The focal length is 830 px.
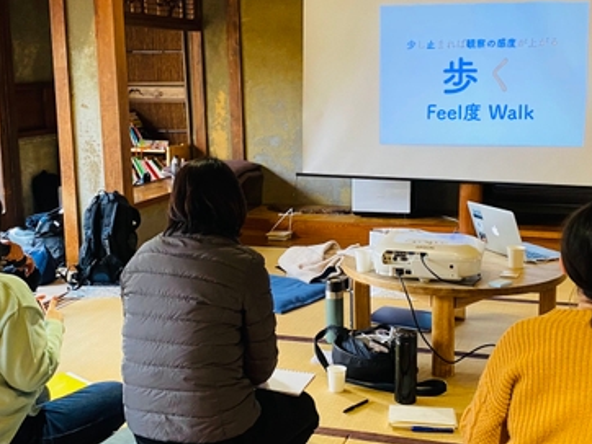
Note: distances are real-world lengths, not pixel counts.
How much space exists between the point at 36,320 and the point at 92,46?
9.49 ft

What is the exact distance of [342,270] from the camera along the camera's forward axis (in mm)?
3371

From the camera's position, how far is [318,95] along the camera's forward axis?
198 inches

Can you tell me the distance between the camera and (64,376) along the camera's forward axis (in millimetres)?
3137

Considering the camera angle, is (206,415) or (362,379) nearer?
(206,415)

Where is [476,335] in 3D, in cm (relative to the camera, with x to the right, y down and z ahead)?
(78, 49, 361)

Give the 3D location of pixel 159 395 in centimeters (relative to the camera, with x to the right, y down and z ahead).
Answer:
(-34, 43, 209)

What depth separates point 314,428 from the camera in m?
2.47

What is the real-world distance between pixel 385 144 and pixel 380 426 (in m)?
2.54

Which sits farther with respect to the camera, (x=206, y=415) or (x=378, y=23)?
(x=378, y=23)

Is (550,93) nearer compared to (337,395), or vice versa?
(337,395)

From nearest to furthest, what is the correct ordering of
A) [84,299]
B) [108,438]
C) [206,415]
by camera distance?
[206,415], [108,438], [84,299]

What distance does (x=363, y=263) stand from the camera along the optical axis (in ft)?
10.7

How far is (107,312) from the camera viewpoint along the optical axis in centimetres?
410

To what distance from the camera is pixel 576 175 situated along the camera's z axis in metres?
4.62

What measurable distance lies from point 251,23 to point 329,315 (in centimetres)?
333

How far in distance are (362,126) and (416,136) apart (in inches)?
13.0

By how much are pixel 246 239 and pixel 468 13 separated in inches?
85.2

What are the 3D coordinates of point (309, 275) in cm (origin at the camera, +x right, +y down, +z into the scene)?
(8, 30, 470)

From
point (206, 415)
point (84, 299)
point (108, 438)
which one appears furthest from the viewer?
point (84, 299)

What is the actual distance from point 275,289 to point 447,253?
4.96 feet

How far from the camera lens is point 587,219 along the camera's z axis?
1517 mm

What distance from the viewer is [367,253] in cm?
326
